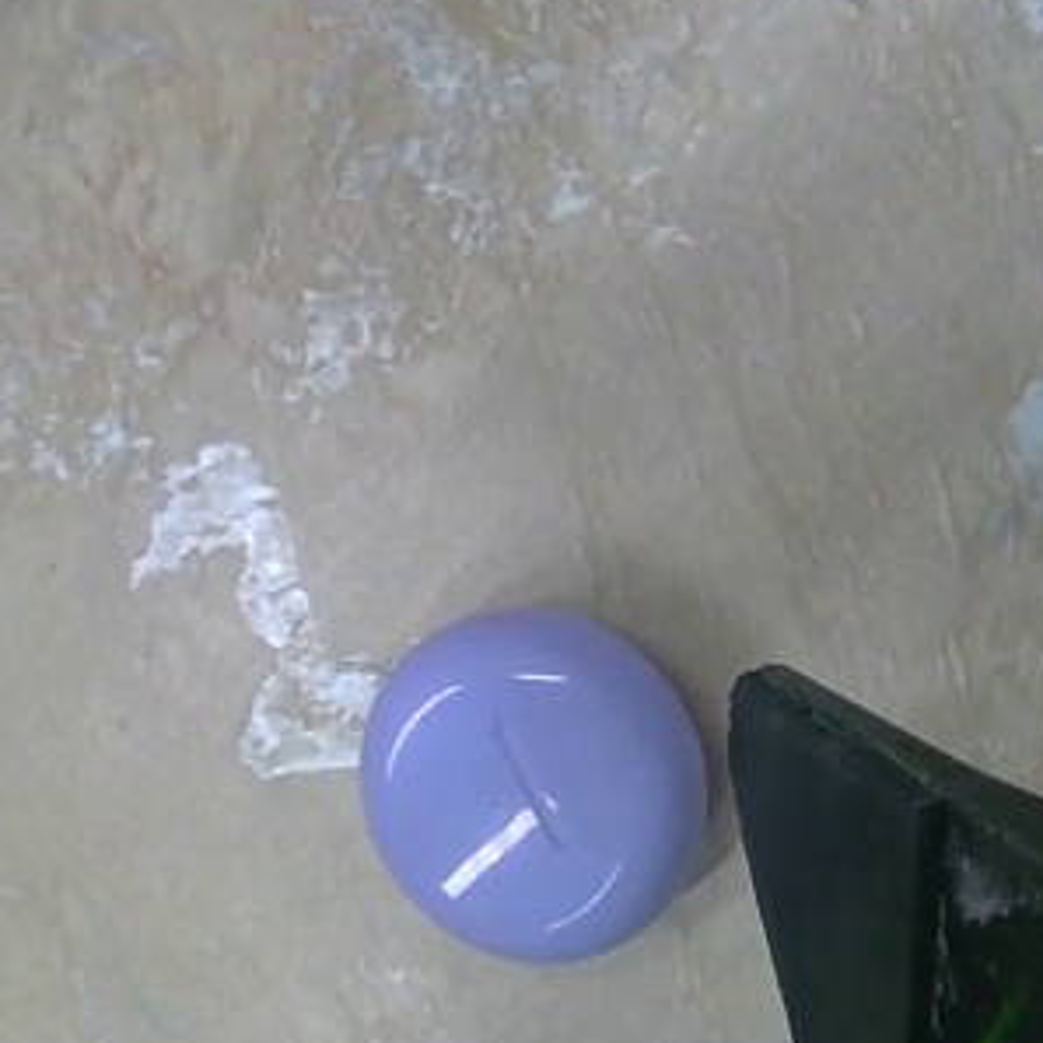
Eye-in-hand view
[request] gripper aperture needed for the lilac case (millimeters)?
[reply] 48mm.
